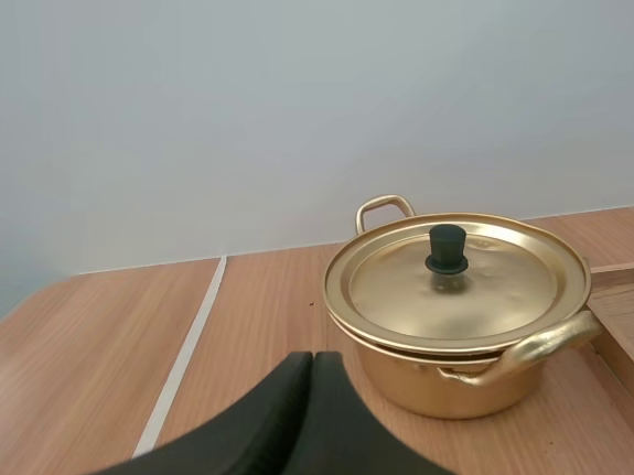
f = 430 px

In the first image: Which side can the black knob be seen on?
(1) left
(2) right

(2) right

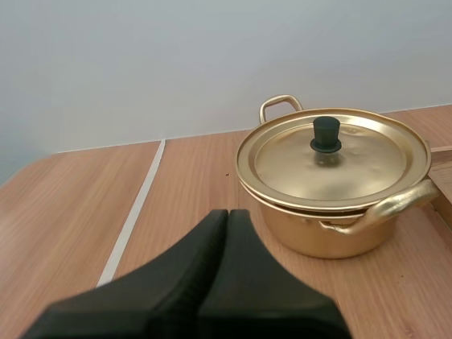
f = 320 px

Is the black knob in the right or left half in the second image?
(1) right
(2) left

(1) right

